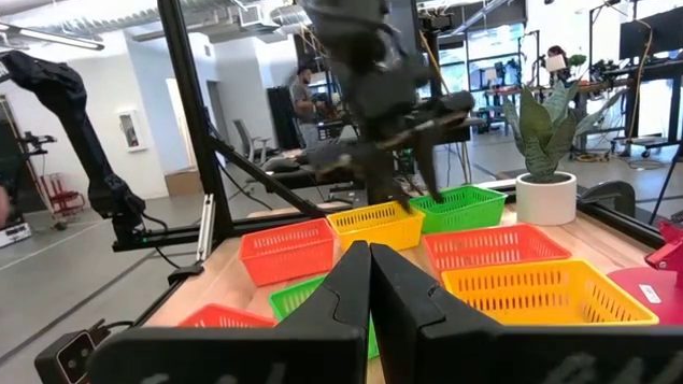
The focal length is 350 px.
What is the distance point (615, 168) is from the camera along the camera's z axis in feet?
10.747

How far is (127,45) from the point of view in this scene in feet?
14.453

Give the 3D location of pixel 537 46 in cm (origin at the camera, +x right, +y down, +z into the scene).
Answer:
(229.8, -170.3, 410.9)

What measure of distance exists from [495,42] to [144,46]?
14.835ft

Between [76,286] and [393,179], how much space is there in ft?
10.789

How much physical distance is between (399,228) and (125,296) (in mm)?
2599

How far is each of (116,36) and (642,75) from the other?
19.759ft

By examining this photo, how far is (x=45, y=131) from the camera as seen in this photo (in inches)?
168.12

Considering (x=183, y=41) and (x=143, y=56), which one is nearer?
(x=183, y=41)

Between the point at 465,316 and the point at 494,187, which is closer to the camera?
the point at 465,316

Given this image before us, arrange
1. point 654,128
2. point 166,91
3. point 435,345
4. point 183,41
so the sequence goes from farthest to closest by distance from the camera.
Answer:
1. point 166,91
2. point 654,128
3. point 183,41
4. point 435,345

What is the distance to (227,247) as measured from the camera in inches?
29.06

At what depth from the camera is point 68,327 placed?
217.2 centimetres

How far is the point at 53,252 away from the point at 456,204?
4.412m

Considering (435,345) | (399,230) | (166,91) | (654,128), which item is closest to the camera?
(435,345)

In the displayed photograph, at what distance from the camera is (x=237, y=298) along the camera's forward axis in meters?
0.526

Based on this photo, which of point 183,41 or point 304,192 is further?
point 304,192

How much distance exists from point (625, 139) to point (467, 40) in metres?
2.039

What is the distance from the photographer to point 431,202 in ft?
2.284

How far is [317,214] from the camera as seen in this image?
0.774 meters

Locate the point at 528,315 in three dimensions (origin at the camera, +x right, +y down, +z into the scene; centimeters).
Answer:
(20.5, 13.5, 38.1)

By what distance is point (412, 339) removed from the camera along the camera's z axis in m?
0.064

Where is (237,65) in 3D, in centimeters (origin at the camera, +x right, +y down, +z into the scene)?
(-140.6, -170.8, 471.3)
